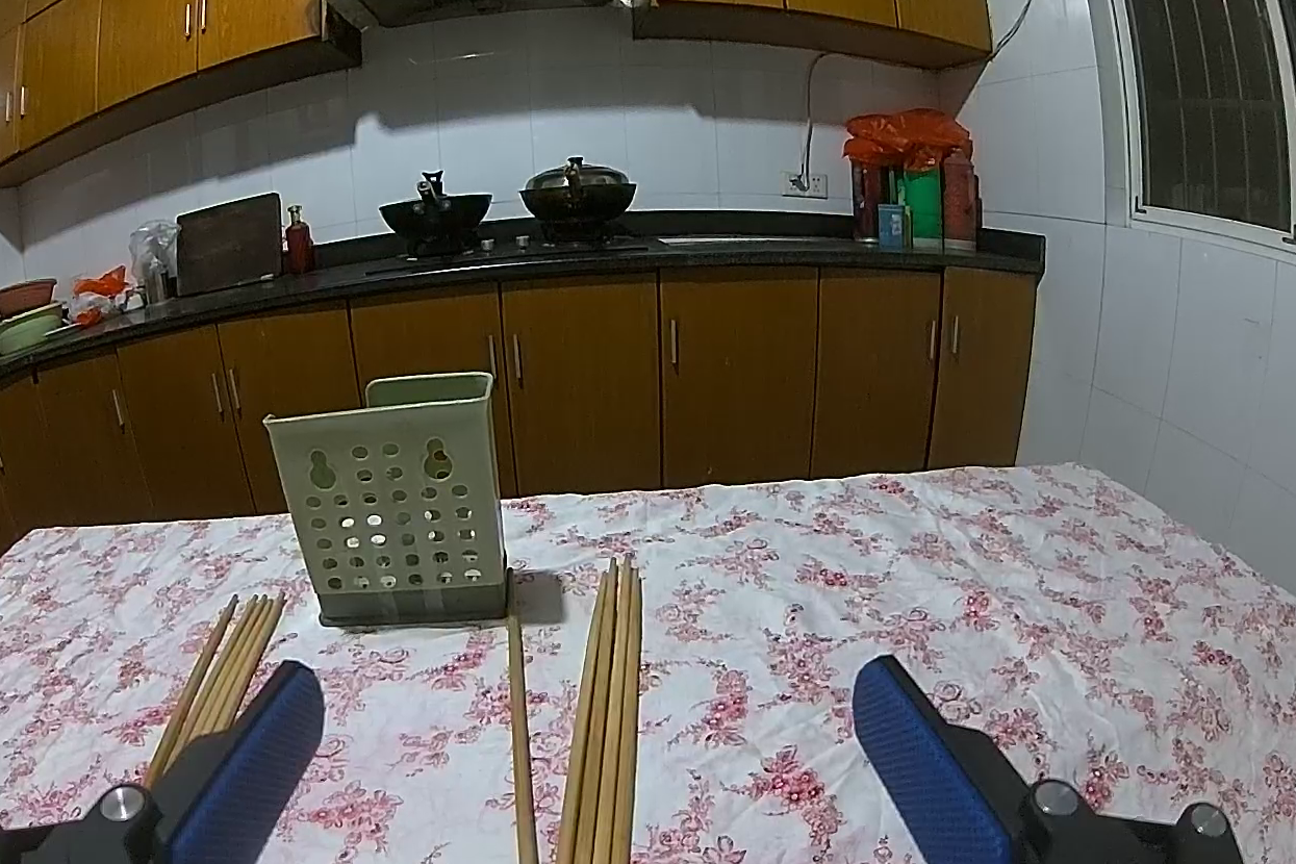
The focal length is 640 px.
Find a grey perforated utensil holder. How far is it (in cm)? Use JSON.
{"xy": [389, 489], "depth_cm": 36.0}
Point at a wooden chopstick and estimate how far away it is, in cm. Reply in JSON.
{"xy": [517, 654], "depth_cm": 36.1}
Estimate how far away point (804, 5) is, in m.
1.364
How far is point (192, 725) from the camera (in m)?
0.298
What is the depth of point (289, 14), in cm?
127.3
